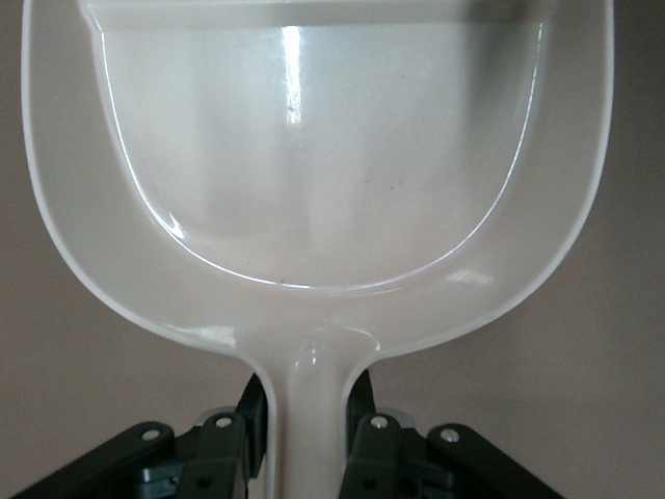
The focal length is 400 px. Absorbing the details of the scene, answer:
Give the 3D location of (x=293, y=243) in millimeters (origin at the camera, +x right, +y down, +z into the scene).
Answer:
(-22, -5, 209)

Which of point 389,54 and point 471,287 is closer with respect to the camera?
point 471,287

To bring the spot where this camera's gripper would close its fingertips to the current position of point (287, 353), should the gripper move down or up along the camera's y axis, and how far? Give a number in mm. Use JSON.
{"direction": "up", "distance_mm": 24}

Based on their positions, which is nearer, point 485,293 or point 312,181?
point 485,293

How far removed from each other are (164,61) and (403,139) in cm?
12.6

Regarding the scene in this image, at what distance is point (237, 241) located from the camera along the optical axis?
0.21 metres

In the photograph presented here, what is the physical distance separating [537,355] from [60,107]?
26.3 centimetres

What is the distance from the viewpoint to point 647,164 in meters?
0.20

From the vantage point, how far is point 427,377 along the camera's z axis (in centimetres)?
22.5

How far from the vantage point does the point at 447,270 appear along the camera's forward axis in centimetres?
19.7

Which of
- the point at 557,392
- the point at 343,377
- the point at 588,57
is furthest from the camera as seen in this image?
the point at 557,392

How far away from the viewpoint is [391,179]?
20.6cm

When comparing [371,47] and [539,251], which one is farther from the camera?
[371,47]

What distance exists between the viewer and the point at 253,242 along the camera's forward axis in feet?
0.69

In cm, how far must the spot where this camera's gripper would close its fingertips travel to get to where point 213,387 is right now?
8.9

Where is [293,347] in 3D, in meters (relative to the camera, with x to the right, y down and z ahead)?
(-0.017, 0.037, 0.159)

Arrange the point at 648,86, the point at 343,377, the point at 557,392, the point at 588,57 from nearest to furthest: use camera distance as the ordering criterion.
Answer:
the point at 343,377, the point at 588,57, the point at 648,86, the point at 557,392

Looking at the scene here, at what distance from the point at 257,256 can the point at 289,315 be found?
42 millimetres

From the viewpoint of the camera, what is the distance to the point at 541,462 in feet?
0.76

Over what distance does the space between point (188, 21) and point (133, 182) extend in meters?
0.08

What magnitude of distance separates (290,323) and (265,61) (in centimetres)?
13.0

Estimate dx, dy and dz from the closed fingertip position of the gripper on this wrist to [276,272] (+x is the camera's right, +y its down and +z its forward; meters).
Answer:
(-0.020, -0.053, 0.044)

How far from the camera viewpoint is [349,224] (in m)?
0.21

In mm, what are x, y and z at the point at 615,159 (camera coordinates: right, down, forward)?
(139, -47, 199)

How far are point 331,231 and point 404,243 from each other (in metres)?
0.04

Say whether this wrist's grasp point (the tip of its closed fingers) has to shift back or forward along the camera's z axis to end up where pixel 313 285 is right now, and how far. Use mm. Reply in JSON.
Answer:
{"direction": "forward", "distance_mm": 42}

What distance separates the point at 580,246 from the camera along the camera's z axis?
0.21 m
